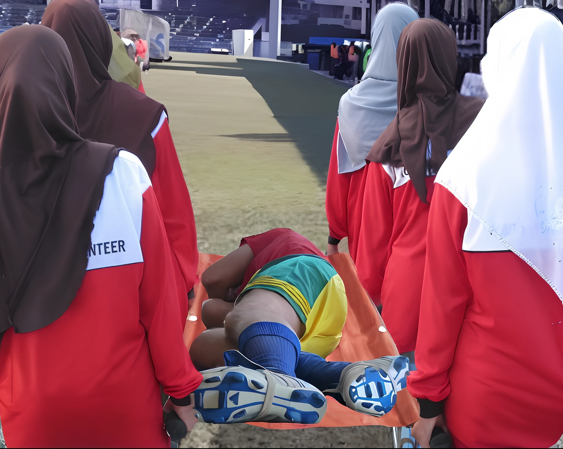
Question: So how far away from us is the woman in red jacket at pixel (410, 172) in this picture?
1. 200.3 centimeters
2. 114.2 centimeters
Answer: 1

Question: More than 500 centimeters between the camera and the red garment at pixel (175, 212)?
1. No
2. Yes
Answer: 1

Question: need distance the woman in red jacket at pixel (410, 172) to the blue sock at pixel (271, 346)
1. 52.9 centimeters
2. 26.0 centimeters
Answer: 1

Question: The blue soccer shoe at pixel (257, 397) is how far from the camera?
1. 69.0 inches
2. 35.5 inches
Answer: 1

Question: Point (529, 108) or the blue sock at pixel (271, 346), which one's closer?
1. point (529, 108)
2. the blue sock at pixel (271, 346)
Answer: 1

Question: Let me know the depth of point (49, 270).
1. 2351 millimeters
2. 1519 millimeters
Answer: 2

